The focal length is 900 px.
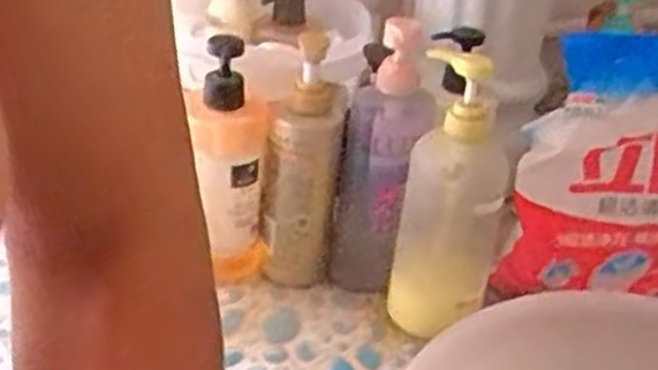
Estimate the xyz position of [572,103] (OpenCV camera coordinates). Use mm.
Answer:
(208, -70, 757)

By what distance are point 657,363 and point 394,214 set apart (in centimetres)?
26.3

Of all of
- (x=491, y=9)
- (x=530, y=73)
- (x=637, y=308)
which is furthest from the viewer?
(x=530, y=73)

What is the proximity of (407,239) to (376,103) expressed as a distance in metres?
0.130

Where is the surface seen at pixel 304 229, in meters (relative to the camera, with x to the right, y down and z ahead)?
(-0.022, 0.042, 0.849)

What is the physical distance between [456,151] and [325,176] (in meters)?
0.143

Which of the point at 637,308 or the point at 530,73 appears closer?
the point at 637,308

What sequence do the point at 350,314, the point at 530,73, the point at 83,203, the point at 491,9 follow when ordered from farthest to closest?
the point at 530,73, the point at 491,9, the point at 350,314, the point at 83,203

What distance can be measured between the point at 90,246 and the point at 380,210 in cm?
54.1

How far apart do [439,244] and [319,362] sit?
14.9 cm

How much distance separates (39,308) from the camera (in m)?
0.307

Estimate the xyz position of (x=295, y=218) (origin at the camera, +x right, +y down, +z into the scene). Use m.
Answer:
(-0.031, 0.031, 0.836)

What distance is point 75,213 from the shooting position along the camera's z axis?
0.997ft

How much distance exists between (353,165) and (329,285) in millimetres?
132

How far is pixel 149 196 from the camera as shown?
0.997 ft

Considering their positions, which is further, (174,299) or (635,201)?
(635,201)

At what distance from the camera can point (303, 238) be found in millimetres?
853

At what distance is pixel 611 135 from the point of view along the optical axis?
2.529 ft

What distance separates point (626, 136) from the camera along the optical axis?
2.528 ft

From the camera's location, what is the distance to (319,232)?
2.821 ft

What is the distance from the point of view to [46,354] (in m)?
0.307

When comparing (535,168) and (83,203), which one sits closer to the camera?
(83,203)

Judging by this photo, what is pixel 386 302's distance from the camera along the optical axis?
0.856 meters
